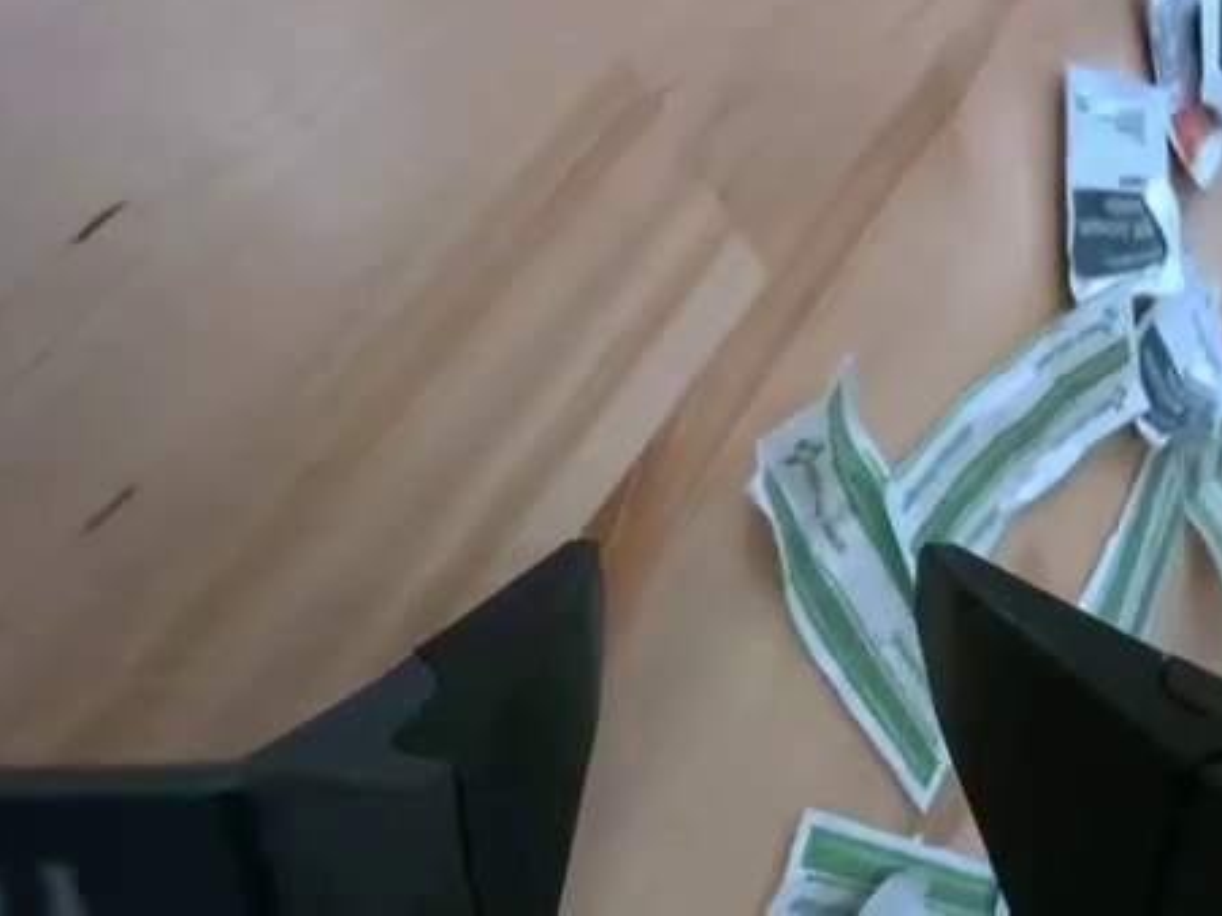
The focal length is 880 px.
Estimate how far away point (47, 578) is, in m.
0.079
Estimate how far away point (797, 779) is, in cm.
14.7
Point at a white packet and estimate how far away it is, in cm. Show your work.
Position in the image: (1123, 207)
Opposite edges: (1117, 75), (1126, 289)
Apparent size = sqrt((1126 - 1117)**2 + (289 - 75)**2) = 214 px
Actual size ~ 4.9 cm
Distance = focal length * actual size / apparent size = 880 * 4.9 / 214 = 20.1 cm
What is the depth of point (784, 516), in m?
0.139
